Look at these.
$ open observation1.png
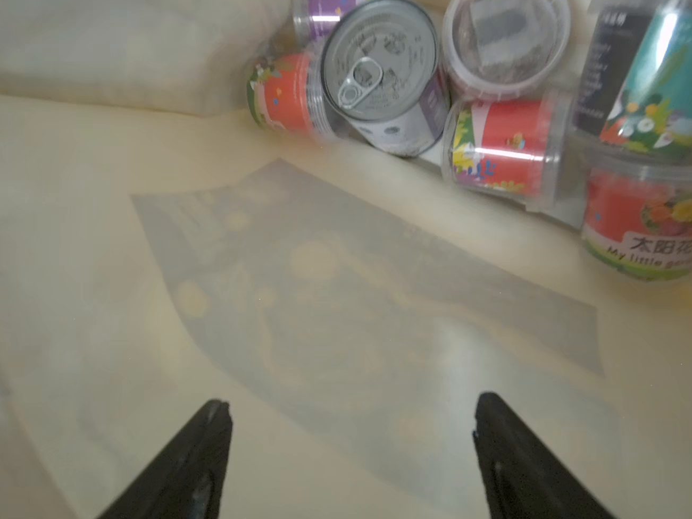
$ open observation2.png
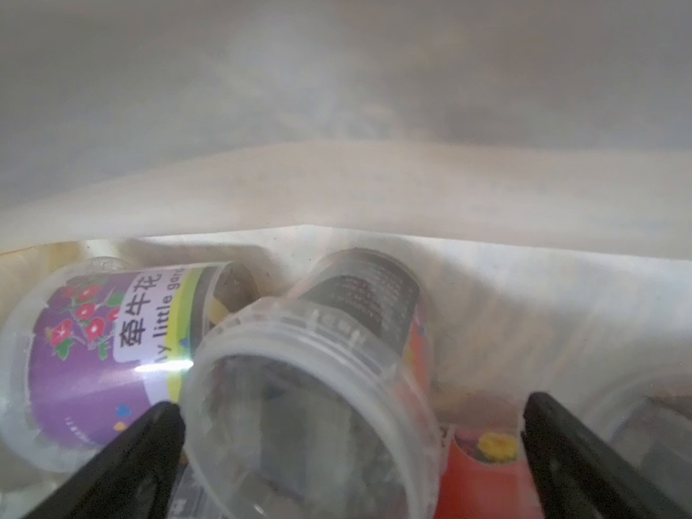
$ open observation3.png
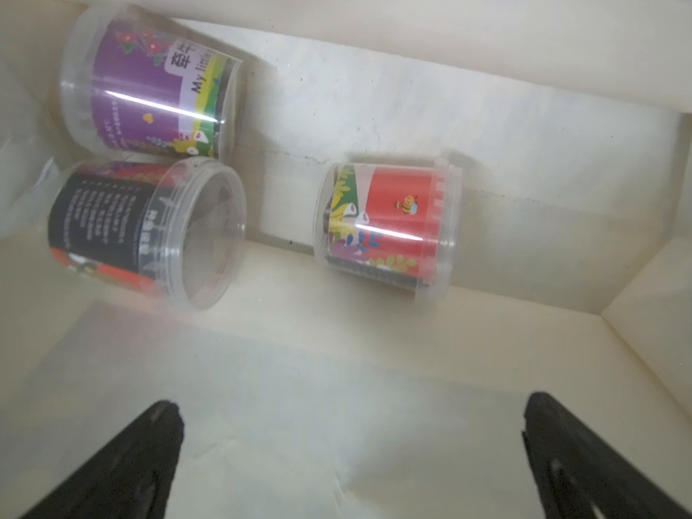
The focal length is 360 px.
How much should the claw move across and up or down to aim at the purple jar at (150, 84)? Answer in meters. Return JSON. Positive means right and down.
{"right_m": -0.102, "down_m": -0.064}
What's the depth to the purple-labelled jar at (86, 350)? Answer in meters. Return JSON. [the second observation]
{"value_m": 0.139}
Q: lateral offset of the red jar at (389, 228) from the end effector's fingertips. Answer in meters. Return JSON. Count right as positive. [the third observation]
{"right_m": 0.016}
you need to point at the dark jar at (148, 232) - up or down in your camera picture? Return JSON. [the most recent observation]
{"value": "up"}
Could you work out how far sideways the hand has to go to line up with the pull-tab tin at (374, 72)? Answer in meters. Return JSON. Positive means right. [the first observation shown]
{"right_m": 0.010}
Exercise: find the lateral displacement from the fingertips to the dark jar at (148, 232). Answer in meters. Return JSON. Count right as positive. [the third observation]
{"right_m": -0.092}
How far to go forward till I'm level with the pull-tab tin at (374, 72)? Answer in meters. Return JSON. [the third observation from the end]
{"value_m": 0.172}
